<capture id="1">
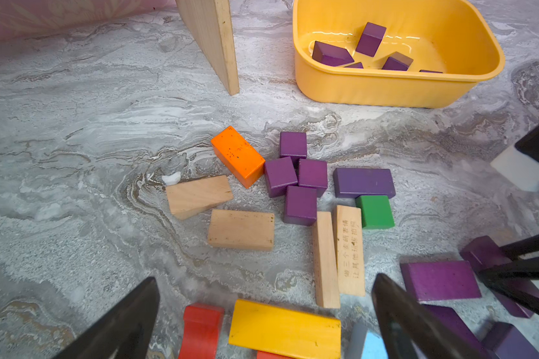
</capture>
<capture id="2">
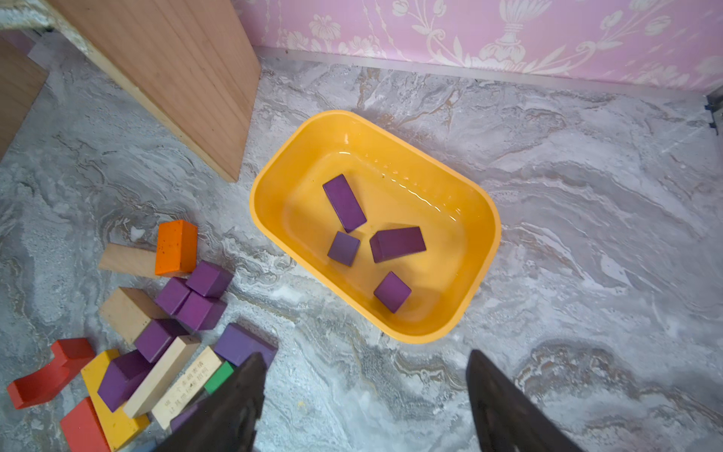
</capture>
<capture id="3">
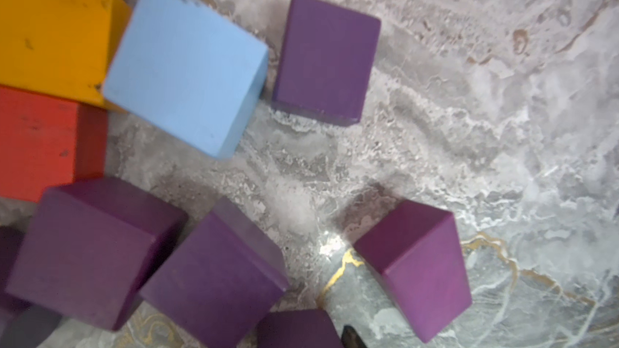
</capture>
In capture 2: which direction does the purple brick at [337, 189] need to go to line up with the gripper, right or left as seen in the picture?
right

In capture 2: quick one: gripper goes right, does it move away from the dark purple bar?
no

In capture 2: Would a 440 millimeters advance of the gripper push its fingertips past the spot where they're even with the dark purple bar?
yes

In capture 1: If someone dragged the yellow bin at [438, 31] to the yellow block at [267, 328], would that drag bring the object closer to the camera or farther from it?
closer

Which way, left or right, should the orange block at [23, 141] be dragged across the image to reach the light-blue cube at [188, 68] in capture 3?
right

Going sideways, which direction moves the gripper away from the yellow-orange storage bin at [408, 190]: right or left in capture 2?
left

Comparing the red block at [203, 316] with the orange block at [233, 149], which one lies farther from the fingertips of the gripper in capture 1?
the orange block

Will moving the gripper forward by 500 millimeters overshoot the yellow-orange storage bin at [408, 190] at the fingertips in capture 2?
yes

